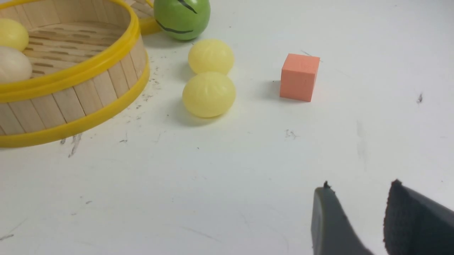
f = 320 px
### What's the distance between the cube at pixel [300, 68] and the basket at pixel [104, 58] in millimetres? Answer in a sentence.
They're about 195 millimetres apart.

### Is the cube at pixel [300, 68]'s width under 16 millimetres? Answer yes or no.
No.

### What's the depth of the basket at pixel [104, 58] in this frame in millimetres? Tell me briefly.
About 312 millimetres from the camera.

